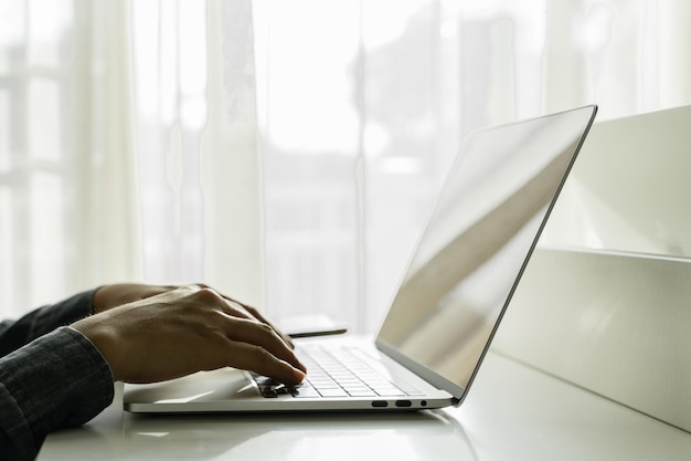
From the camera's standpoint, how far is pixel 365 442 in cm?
59

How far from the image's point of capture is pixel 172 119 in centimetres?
178

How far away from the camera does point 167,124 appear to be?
178 cm

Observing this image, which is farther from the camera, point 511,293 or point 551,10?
point 551,10

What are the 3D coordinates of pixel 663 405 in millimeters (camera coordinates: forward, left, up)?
(680, -262, -144)

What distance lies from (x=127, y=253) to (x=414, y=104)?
720 mm

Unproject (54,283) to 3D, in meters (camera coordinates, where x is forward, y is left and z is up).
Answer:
(1.75, 0.62, -0.11)

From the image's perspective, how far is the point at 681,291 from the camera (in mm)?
663

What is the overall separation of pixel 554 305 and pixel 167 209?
110cm

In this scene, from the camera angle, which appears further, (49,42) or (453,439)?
(49,42)

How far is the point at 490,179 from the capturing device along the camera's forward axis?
0.88 m

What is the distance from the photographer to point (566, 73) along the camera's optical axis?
6.25ft

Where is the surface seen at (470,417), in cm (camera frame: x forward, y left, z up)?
(68, -10, -15)

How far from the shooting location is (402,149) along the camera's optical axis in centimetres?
189

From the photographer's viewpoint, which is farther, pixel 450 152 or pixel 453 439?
pixel 450 152

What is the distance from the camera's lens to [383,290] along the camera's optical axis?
189 cm

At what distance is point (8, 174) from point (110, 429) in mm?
1260

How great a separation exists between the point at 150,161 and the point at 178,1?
0.35 m

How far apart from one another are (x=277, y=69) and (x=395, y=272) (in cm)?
53

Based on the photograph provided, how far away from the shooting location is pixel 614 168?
88 centimetres

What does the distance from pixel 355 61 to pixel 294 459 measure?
1411mm
